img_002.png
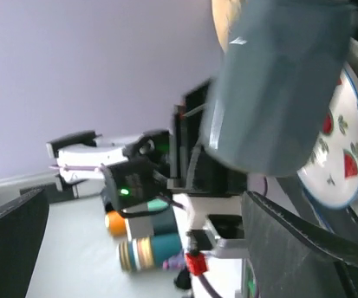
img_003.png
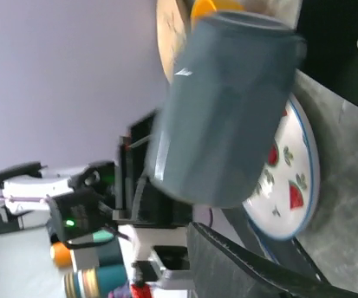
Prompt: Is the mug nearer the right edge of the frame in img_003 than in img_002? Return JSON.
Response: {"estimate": "no"}

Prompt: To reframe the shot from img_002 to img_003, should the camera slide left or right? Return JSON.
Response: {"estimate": "right"}

